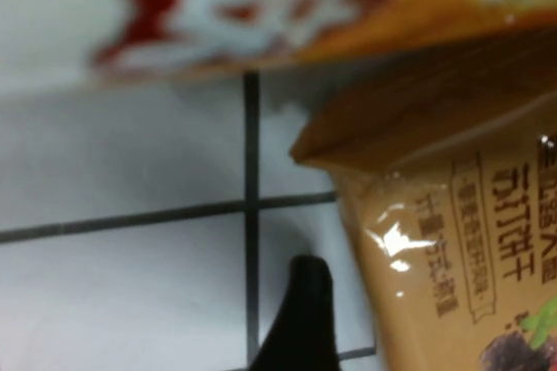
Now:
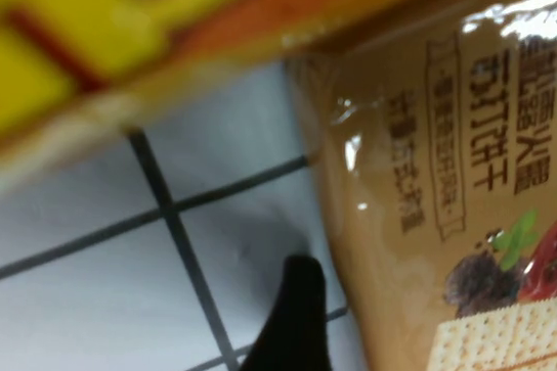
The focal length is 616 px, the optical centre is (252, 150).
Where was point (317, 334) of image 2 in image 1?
on the gripper
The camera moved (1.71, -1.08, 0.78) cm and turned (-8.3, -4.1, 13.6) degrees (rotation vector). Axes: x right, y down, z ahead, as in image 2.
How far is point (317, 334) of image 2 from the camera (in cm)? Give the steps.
In image 1: it moves with the camera, so can't triangulate
Depth by eye: about 8.5 cm
